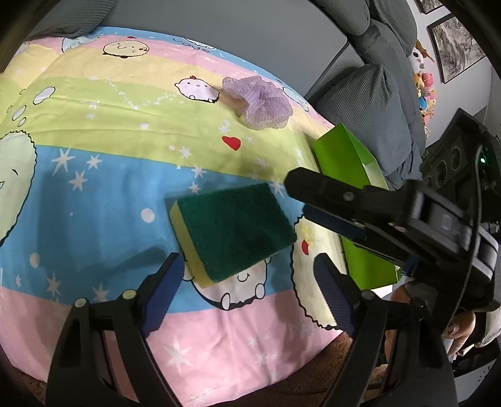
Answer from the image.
Prompt: Would a person carrying the sponge at (227, 231) over to the cloth at (124, 133) have to move it toward the right or the left side of the photo?
A) right
B) left
Response: B

Prompt: On screen, is the cloth at (124, 133) positioned down or up compared with the sponge at (227, 231)?
A) down
B) up
Response: B

Prompt: The sponge at (227, 231) wider than 40 millimeters?
A) Yes
B) No
Response: A

